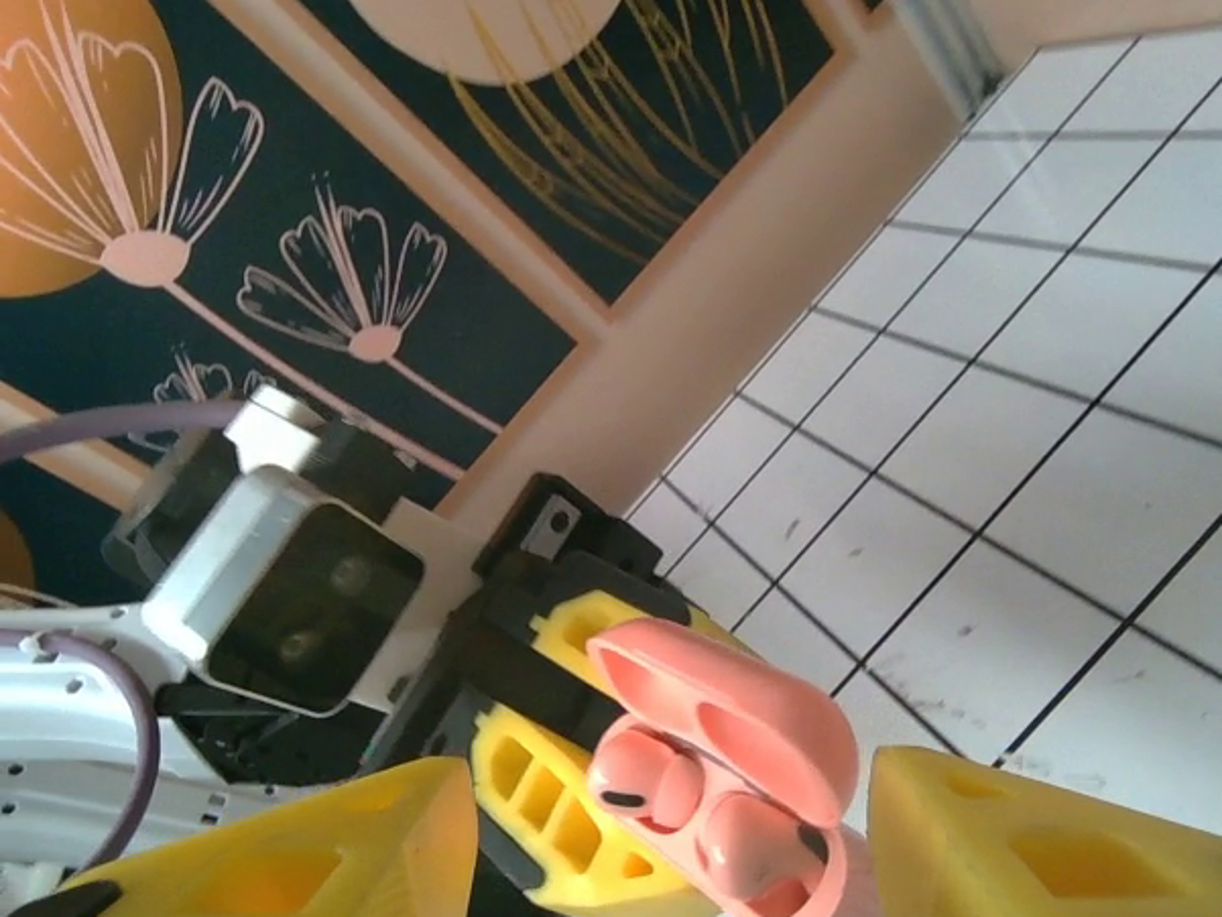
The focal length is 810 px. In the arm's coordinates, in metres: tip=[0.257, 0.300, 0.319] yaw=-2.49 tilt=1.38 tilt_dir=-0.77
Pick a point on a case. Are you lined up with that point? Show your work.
Case: pixel (741, 720)
Spot straight below the gripper: below the image
Gap right in the image ≈ -0.004 m
Gap up in the image ≈ 0.024 m
Image right, in the arm's axes = (cos(yaw), sin(yaw)) = (cos(-2.49), sin(-2.49)) = (-0.795, -0.606)
Image up, in the arm's axes = (-sin(yaw), cos(yaw)) = (0.606, -0.795)
Move = gap right · image right + gap up · image up = -0.004 · (-0.795, -0.606) + 0.024 · (0.606, -0.795) = (0.018, -0.017) m
New position = tip + move = (0.257, 0.300) + (0.018, -0.017) = (0.275, 0.283) m
Length of the move = √(0.018² + (-0.017)²) = 0.025 m
Lined up (within 0.02 m)? 0.025 ≥ 0.02, so no
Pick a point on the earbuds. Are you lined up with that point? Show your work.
Earbuds: pixel (645, 779)
Spot straight below the gripper: below the image
Gap right in the image ≈ -0.031 m
Gap up in the image ≈ 0.029 m
Image right, in the arm's axes = (cos(yaw), sin(yaw)) = (cos(-2.49), sin(-2.49)) = (-0.795, -0.606)
Image up, in the arm's axes = (-sin(yaw), cos(yaw)) = (0.606, -0.795)
Move = gap right · image right + gap up · image up = -0.031 · (-0.795, -0.606) + 0.029 · (0.606, -0.795) = (0.042, -0.004) m
New position = tip + move = (0.257, 0.300) + (0.042, -0.004) = (0.299, 0.296) m
Length of the move = √(0.042² + (-0.004)²) = 0.042 m
Lined up (within 0.02 m)? 0.042 ≥ 0.02, so no
